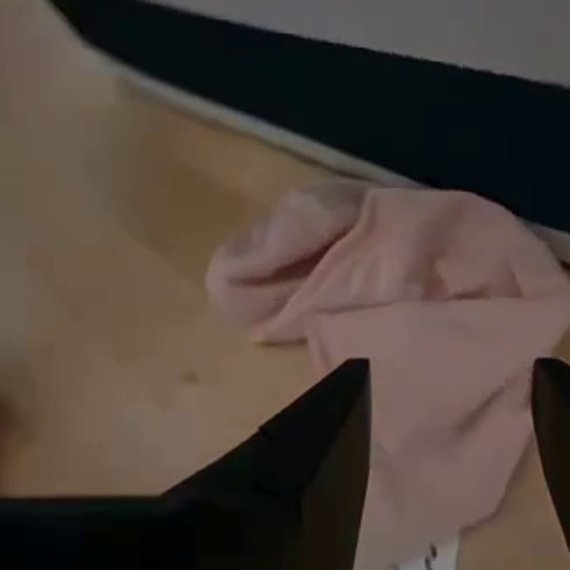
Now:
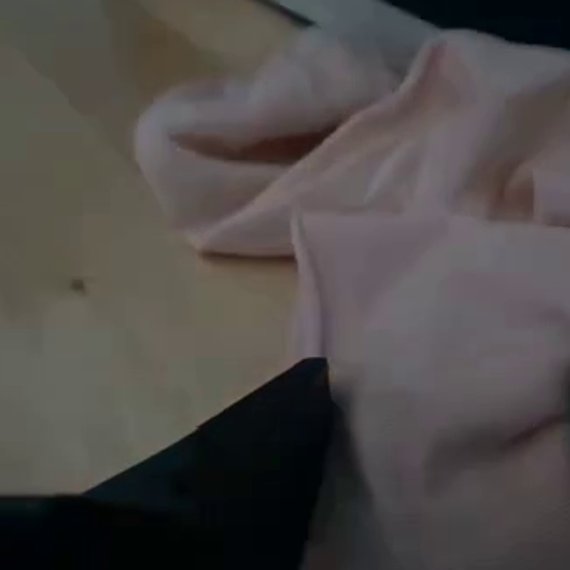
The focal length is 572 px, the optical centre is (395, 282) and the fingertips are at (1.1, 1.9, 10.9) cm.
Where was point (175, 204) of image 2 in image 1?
[238, 317]
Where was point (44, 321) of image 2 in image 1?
[177, 404]
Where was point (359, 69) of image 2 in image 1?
[330, 212]
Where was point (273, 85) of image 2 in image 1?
[280, 231]
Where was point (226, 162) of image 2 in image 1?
[263, 286]
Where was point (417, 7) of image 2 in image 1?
[358, 152]
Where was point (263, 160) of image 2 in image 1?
[284, 279]
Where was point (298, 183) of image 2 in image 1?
[308, 294]
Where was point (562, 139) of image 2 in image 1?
[457, 243]
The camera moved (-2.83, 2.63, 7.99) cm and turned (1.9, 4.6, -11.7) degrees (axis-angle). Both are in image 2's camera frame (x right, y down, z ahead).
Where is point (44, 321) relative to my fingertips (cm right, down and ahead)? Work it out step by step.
In image 1: (177, 404)
Lens distortion: small
Without the rotation = (177, 404) rotated by (-1.9, -4.6, 11.7) degrees = (98, 375)
Shift in x = 98 - 44 = 54 px
Pixels from centre = 98 - 395 = -297 px
Depth = (focal length * move right - pixels from centre * move ahead) / shift = (572 * (-2.83) - (-297) * 7.99) / 54 = (-1618.76 - (-2373.03)) / 54 = 754.27 / 54 = 14.0 cm
Right of the camera = (x - centre x) * depth / focal length = (44 - 395) * 14.0 / 572 = -8.6 cm
Down from the camera = (y - centre y) * depth / focal length = (321 - 282) * 14.0 / 572 = 1.0 cm
Offset = (right, down, depth) - fingertips = (-8.6, 1.0, 14.0) - (1.1, 1.9, 10.9) = (-9.7, -0.9, 3.1) cm
Between the fingers? no
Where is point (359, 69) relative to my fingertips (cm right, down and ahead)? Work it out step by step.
In image 1: (330, 212)
Lens distortion: small
Without the rotation = (330, 212) rotated by (-1.9, -4.6, 11.7) degrees = (297, 214)
Shift in y = 214 - 69 = 145 px
Pixels from centre = 214 - 282 = -68 px
Depth = (focal length * move down - pixels from centre * move ahead) / shift = (572 * 2.63 - (-68) * 7.99) / 145 = (1504.36 - (-543.32)) / 145 = 2047.68 / 145 = 14.1 cm
Right of the camera = (x - centre x) * depth / focal length = (359 - 395) * 14.1 / 572 = -0.9 cm
Down from the camera = (y - centre y) * depth / focal length = (69 - 282) * 14.1 / 572 = -5.3 cm
Offset = (right, down, depth) - fingertips = (-0.9, -5.3, 14.1) - (1.1, 1.9, 10.9) = (-2.0, -7.2, 3.2) cm
Between the fingers? no
